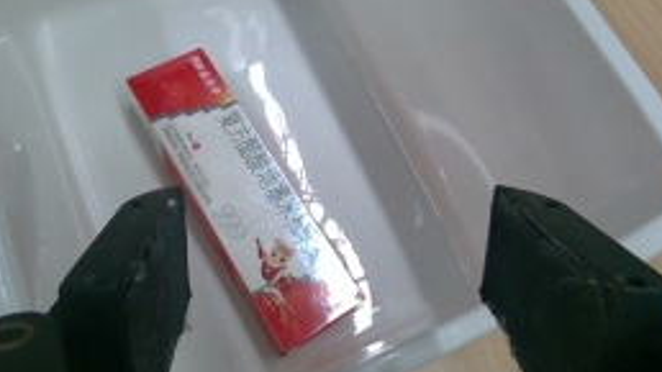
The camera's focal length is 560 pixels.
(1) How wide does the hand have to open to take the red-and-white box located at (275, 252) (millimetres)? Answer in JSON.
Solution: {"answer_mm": 43}
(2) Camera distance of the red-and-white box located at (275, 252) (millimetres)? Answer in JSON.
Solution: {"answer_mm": 233}
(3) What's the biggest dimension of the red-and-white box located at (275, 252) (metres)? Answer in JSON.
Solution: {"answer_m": 0.139}
